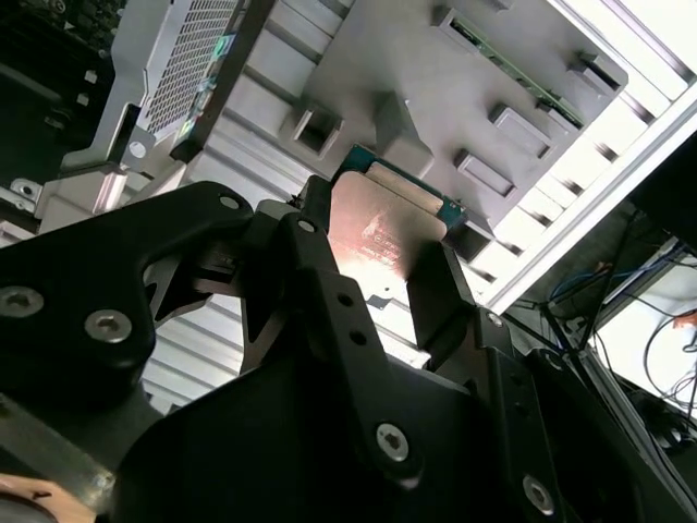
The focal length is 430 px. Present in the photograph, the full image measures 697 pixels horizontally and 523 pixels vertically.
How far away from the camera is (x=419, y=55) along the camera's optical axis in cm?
34.1

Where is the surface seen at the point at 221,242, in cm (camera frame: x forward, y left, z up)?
(10.1, 2.9, 0.4)

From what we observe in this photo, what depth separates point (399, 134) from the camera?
0.238 meters

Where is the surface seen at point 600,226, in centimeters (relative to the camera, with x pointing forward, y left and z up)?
(132.8, -78.7, 10.3)

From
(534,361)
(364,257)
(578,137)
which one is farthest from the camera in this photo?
(578,137)

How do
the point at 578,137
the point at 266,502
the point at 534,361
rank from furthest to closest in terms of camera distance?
the point at 578,137, the point at 534,361, the point at 266,502

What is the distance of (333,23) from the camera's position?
33.7cm

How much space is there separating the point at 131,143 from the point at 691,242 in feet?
3.997

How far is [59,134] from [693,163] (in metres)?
1.374

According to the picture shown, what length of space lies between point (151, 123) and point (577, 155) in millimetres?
348

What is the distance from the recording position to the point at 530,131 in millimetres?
358

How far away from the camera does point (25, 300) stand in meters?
0.061

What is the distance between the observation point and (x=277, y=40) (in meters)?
0.344

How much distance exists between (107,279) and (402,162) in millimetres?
195

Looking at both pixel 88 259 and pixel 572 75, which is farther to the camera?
pixel 572 75

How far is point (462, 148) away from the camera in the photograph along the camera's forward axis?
0.377 metres

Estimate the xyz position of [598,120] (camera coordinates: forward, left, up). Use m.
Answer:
(0.368, -0.217, 0.120)

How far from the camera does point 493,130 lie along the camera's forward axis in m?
0.368

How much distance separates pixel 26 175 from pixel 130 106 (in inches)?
3.05

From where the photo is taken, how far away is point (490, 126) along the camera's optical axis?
1.202ft

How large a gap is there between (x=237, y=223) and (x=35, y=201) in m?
0.201

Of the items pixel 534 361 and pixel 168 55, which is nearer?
pixel 534 361

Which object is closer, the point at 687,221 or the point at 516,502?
the point at 516,502
